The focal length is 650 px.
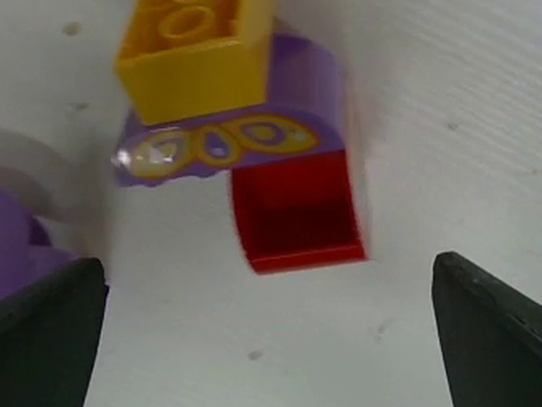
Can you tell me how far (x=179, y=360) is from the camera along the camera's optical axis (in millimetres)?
273

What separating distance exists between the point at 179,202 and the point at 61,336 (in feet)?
0.383

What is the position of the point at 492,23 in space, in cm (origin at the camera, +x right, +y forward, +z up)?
(6.8, 19.2, 5.5)

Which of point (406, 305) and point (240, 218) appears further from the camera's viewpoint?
point (406, 305)

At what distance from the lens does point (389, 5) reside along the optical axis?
0.194 meters

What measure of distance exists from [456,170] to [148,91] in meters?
0.113

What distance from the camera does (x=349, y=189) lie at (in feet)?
0.545

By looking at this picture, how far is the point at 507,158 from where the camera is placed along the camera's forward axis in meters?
0.212

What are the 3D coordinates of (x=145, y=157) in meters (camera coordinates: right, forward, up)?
(-0.032, 0.168, 0.012)

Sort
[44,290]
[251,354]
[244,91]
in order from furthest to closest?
[251,354] → [244,91] → [44,290]

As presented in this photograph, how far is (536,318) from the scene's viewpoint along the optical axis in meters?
0.101

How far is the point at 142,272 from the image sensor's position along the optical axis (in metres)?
0.254

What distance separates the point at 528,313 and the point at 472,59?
0.116m

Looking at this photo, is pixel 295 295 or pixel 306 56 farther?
pixel 295 295

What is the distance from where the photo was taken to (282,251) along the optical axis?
174 mm

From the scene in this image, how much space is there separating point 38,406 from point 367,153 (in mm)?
138

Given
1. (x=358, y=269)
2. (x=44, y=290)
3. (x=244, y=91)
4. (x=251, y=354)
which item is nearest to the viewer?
(x=44, y=290)

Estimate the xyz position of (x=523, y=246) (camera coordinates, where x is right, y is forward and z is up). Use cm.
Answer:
(9.0, 22.6, -1.5)

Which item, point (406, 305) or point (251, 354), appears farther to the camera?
point (251, 354)

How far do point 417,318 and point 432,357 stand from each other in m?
0.020

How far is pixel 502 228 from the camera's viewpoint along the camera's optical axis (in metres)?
0.224

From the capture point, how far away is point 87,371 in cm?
14.0

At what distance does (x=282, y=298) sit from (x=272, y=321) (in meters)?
0.012
